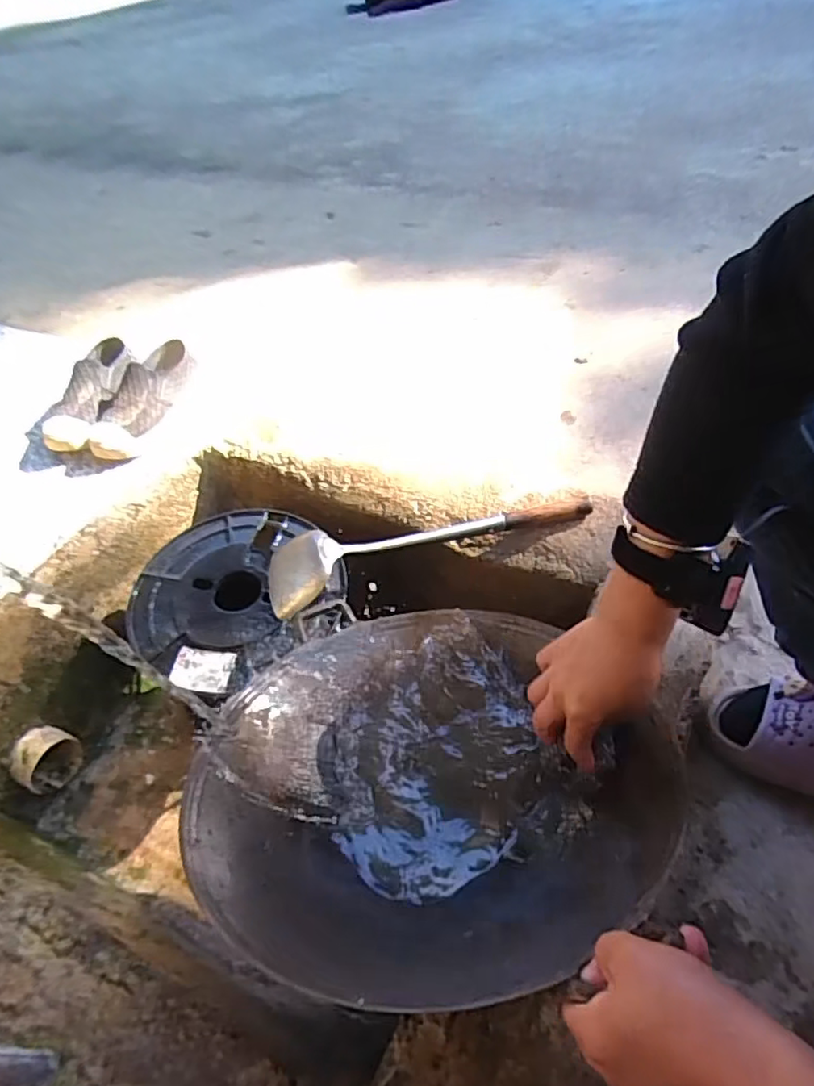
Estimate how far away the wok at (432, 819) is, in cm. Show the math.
Edge pixels: (180, 813), (688, 810)
True size ~ 42.2 cm
Apparent size = sqrt((688 - 180)**2 + (813 - 810)**2) = 508 px
Focal length ~ 620 px
Distance from the camera = focal length * true size / apparent size = 620 * 42.2 / 508 = 51.5 cm
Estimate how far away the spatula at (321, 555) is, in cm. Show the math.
Edge pixels: (270, 606), (586, 497)
True size ~ 42.1 cm
Apparent size = sqrt((586 - 270)**2 + (606 - 497)**2) = 334 px
Distance from the camera = focal length * true size / apparent size = 620 * 42.1 / 334 = 78.1 cm
